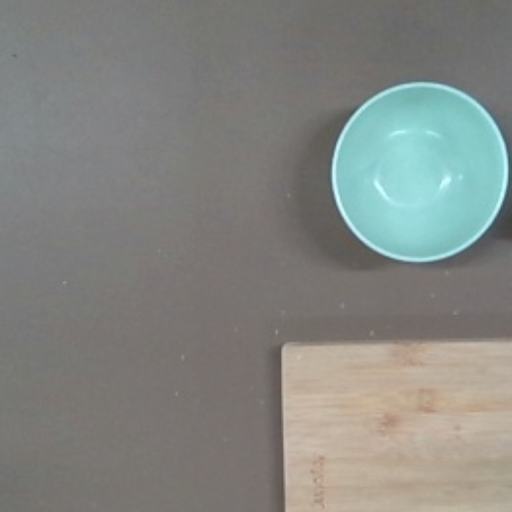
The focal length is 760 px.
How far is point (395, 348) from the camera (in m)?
0.57
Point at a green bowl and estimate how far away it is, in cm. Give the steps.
Position in the image: (421, 161)
Opposite edges: (420, 83), (420, 260)
Size in pixels = 260 − 83 = 177 px
Real size ≈ 12.0 cm
Depth = focal length × real size ÷ size in pixels = 760 × 12.0 ÷ 177 = 51.5 cm
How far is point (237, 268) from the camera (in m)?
0.58
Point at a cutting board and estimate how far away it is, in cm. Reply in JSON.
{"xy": [434, 462], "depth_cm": 58.7}
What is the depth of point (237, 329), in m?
0.58
